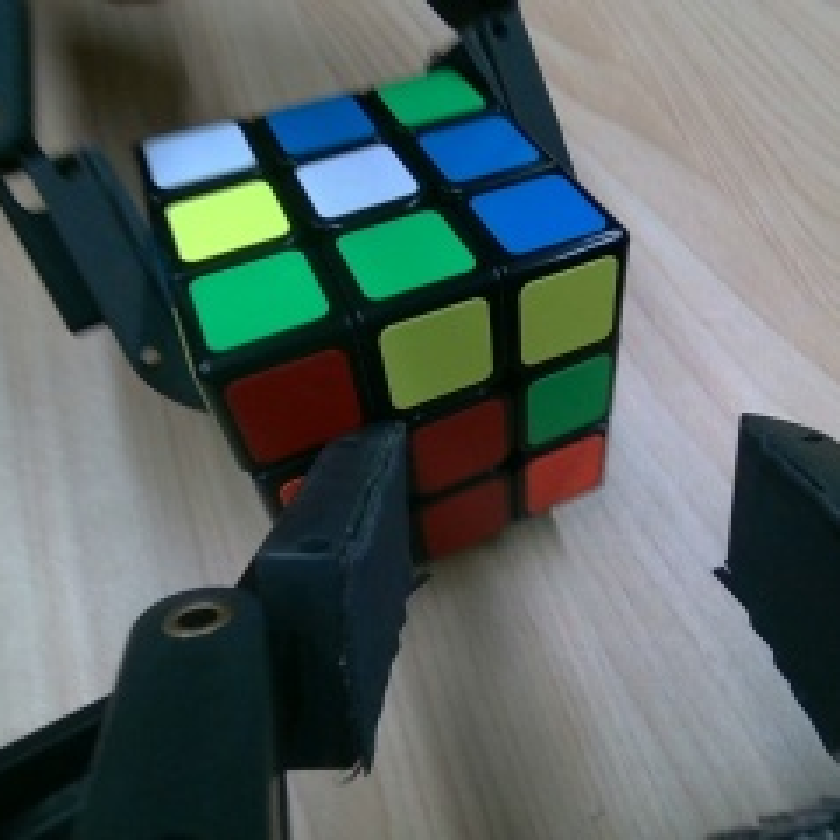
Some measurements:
estimated width of the cube ... 48 millimeters
the cube maximum length ... 73 millimeters
depth at the cube ... 82 millimeters
